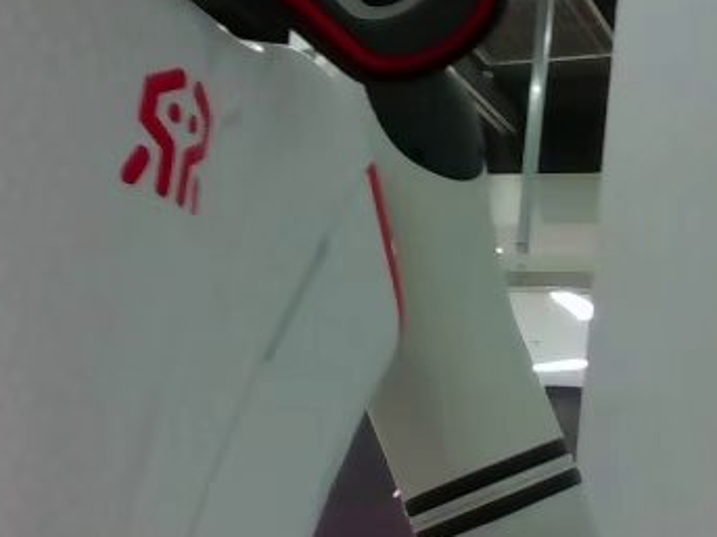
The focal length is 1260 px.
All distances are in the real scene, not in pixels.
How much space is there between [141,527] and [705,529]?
54.5 centimetres

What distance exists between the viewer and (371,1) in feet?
0.993

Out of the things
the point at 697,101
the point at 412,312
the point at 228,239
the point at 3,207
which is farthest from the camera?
the point at 697,101

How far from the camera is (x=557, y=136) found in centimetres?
374.7

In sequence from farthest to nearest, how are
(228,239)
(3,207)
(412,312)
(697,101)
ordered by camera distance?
(697,101) → (412,312) → (228,239) → (3,207)

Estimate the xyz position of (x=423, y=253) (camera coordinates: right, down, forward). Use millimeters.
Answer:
(24, -5, 469)

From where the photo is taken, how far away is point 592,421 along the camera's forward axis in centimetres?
80.4

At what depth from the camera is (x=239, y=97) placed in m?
0.307

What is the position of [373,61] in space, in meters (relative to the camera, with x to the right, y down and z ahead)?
(0.004, -0.052, 0.322)

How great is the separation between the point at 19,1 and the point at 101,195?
40mm

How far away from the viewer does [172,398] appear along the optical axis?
0.293 meters

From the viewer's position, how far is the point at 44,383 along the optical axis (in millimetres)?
251

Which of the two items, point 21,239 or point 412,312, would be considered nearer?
point 21,239

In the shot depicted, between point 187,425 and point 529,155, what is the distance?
3263 millimetres

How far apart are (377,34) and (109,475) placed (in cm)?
12.3

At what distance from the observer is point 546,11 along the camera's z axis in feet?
11.213

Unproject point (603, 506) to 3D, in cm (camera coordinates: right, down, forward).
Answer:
(15.4, 15.1, 78.7)

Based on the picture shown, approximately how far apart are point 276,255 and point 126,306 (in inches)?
2.84

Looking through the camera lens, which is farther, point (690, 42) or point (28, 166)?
point (690, 42)

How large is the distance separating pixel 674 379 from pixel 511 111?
3201mm

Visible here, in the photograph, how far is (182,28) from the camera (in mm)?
281

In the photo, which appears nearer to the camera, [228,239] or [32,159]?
[32,159]

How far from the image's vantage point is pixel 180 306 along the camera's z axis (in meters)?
0.292
